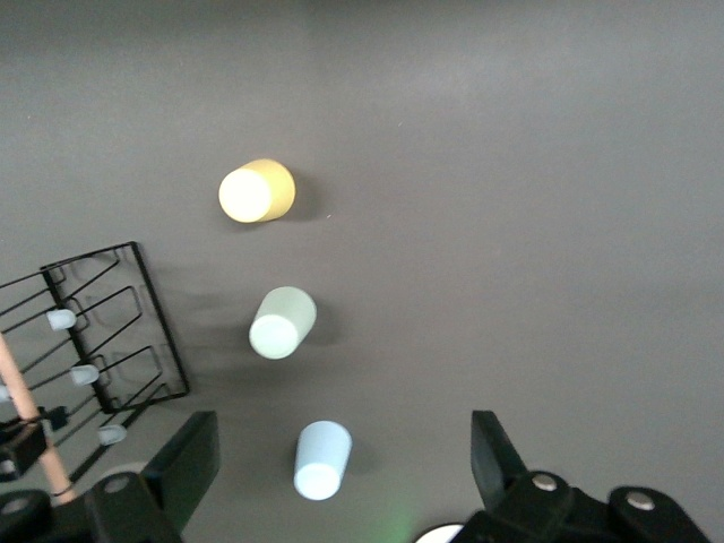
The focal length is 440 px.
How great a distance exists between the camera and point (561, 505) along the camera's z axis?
97 millimetres

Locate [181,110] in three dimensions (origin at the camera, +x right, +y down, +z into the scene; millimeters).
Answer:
(-222, -197, 526)

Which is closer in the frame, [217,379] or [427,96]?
[427,96]

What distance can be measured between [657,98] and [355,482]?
654mm

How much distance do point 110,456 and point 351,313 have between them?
43.7cm

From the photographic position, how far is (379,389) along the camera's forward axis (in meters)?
0.62

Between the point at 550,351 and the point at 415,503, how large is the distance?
313 millimetres

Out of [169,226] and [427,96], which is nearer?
[427,96]

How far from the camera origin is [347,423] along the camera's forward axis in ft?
2.09

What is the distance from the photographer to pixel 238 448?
0.65m

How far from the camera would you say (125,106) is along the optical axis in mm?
526

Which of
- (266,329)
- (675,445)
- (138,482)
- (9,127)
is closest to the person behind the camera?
(138,482)

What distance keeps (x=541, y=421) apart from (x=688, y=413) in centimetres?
20.9

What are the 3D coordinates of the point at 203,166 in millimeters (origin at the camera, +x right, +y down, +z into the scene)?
(-202, -132, 543)

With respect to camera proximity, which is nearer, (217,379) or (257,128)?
(257,128)

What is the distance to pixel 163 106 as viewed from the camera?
525mm

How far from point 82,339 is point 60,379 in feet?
0.25

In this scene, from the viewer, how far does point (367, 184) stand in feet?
1.79

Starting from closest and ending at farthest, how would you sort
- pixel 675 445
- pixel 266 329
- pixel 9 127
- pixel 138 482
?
1. pixel 138 482
2. pixel 266 329
3. pixel 9 127
4. pixel 675 445

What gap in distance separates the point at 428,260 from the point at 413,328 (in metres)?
0.10

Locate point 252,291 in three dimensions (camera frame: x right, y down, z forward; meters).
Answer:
(-0.150, 0.024, 0.585)

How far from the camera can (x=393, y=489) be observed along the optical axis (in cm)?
66.5

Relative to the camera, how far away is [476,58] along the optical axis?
19.86 inches
